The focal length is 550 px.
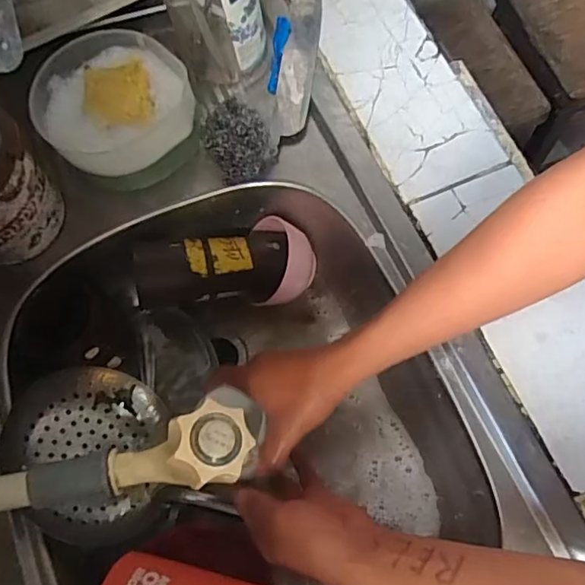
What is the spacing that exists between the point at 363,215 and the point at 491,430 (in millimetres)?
234

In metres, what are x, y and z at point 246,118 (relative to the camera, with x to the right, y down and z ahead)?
(-0.046, -0.172, 0.552)

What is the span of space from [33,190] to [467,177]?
414 mm

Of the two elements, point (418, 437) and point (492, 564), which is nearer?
point (492, 564)

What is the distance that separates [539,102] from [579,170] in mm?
736

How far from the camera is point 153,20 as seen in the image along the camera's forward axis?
25.21 inches

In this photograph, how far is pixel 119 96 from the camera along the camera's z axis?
55.6 cm

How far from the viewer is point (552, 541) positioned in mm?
424

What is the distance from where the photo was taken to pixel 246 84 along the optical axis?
0.616 m

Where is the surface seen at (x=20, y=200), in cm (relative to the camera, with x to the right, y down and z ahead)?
(-24.2, -8.1, 49.7)

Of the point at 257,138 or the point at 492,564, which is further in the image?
the point at 257,138

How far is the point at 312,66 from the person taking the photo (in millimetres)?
605

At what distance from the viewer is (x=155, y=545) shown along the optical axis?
49.8 centimetres

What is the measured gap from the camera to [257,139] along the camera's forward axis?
1.816ft

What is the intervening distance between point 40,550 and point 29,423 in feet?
0.376

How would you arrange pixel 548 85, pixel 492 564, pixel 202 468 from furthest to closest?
pixel 548 85
pixel 492 564
pixel 202 468

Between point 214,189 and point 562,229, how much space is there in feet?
1.115

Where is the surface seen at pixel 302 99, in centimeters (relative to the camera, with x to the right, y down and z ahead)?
(1.1, -20.5, 59.1)

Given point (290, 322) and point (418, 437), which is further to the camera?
point (290, 322)

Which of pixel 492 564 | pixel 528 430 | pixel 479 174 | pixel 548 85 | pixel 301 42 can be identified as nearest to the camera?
pixel 492 564

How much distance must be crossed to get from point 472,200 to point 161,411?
37.8 cm

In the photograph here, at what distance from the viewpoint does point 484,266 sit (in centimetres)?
37.4

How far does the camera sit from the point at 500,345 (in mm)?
485
